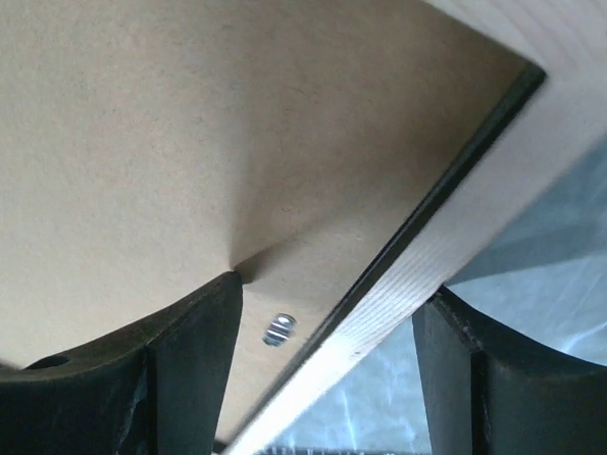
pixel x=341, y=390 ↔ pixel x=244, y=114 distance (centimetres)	16.2
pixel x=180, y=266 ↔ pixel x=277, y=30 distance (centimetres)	9.5
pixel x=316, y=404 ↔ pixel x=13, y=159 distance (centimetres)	18.5
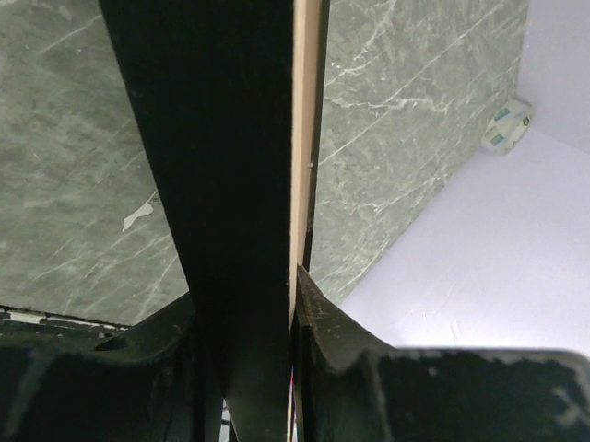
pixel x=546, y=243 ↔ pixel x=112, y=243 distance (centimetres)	80.4
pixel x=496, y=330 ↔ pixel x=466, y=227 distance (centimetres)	21.8
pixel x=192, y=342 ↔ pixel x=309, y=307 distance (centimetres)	3.2
